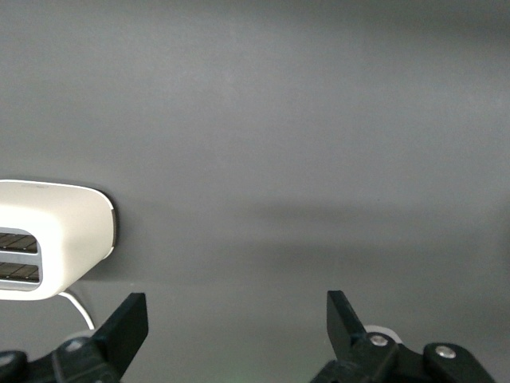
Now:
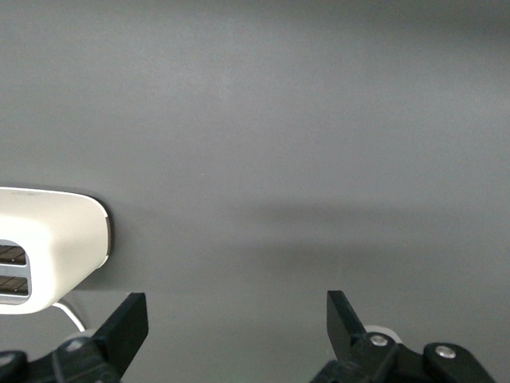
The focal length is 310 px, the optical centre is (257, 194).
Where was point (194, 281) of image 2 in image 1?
[196, 272]
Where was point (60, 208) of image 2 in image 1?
[69, 200]
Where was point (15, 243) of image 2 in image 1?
[28, 232]
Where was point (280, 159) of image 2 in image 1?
[280, 155]
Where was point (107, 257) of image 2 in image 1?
[113, 248]
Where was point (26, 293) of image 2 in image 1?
[37, 280]
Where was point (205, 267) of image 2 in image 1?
[207, 259]
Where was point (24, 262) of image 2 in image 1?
[35, 251]
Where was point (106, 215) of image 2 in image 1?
[112, 207]
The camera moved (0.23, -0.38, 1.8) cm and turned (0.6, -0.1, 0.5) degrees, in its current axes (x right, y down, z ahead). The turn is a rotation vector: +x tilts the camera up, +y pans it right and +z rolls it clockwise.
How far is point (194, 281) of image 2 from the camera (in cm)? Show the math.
Same point in image 1: (196, 272)
Lens distortion: small
Corrected for the turn = (196, 272) rotated by (-0.6, 0.1, -0.5) degrees = (197, 276)
Shift in y = 276 - 281 = -5 px, too small to triangulate
Depth by eye ≈ 55.5 cm
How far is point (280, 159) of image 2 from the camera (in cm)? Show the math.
Same point in image 1: (280, 155)
Lens distortion: small
Corrected for the turn = (280, 155) rotated by (-0.6, 0.1, -0.5) degrees = (280, 158)
Shift in y = 158 - 159 = -1 px, too small to triangulate
Depth by eye ≈ 50.8 cm
